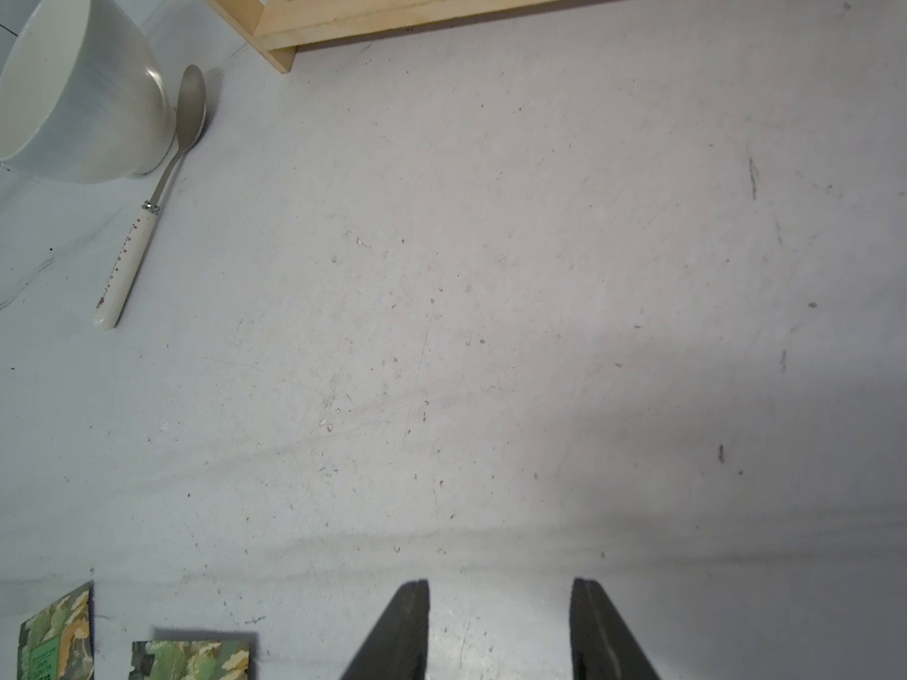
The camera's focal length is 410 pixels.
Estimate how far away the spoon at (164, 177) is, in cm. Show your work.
Actual size ≈ 17.3 cm
Edges: (108, 328), (202, 76)
Apparent size = √((202 - 108)² + (328 - 76)²) = 269 px
Distance = focal length × actual size / apparent size = 410 × 17.3 / 269 = 26.4 cm
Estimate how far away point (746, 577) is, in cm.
11.8
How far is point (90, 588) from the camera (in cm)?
23.7
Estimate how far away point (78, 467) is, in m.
0.267
